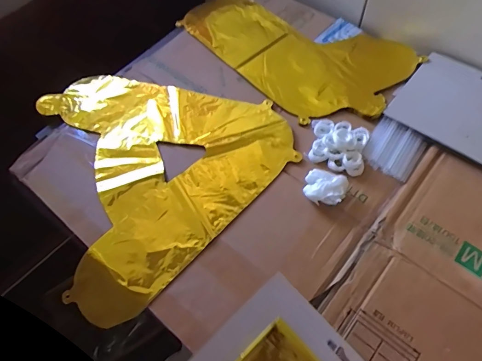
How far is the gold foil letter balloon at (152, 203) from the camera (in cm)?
52.3
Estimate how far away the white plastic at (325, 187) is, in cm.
46.6
